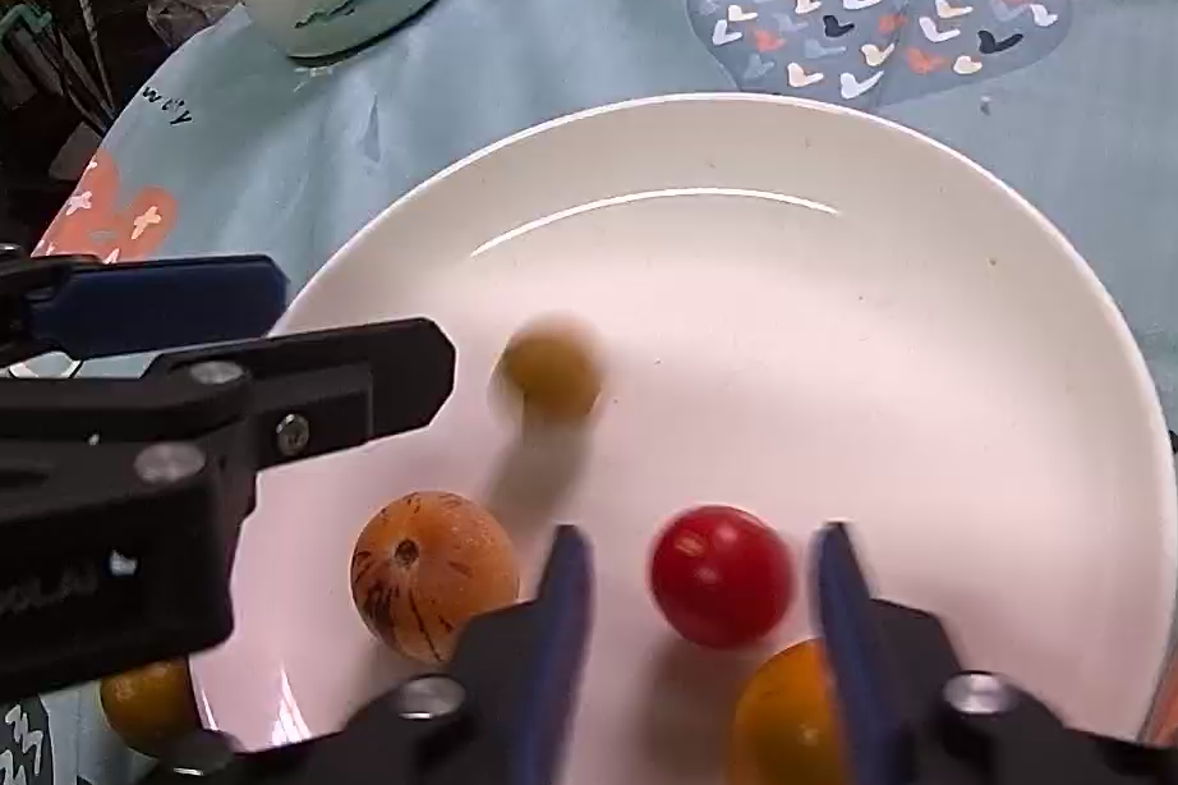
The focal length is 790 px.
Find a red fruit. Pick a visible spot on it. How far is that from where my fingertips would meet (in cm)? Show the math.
Where the fingertips would meet: pixel (713, 565), depth ≈ 12.9 cm
Red fruit: pixel (723, 577), depth ≈ 15.7 cm
Forward = object depth - fingertip depth = 15.7 - 12.9 = 2.8 cm
Right of the fingertips ≈ 0.2 cm
Down from the fingertips ≈ 1.0 cm
Total distance = √(forward² + right² + down²) = √(2.8² + 0.2² + 1.0²) = 3.0 cm
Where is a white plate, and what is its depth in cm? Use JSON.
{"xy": [972, 283], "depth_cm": 20.5}
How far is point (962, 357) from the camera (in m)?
0.201
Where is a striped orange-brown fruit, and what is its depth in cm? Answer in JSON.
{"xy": [432, 573], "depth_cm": 16.4}
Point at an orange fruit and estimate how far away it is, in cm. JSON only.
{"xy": [787, 743], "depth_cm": 13.3}
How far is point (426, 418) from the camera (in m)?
0.126
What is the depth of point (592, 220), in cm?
24.8
